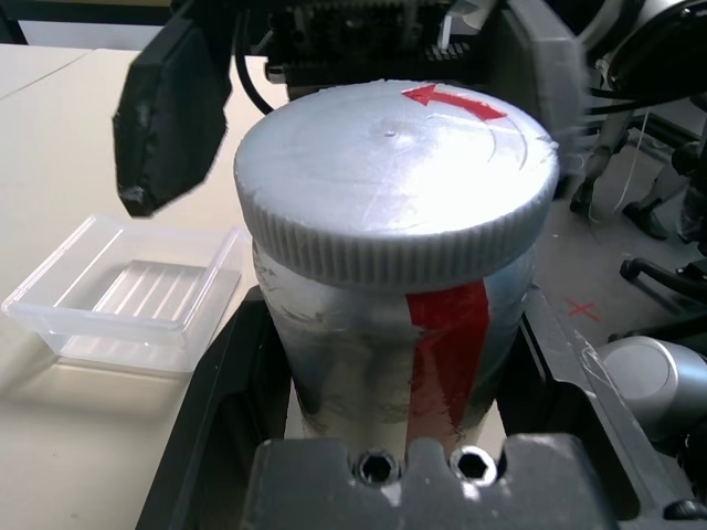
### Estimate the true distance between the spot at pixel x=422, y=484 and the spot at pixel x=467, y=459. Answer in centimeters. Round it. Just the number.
1

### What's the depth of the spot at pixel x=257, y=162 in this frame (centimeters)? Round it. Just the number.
7

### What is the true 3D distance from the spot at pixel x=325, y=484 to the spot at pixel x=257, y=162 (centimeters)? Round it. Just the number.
5

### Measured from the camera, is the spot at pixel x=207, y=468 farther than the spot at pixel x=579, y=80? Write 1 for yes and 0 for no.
0

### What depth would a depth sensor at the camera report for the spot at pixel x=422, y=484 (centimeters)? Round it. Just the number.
6

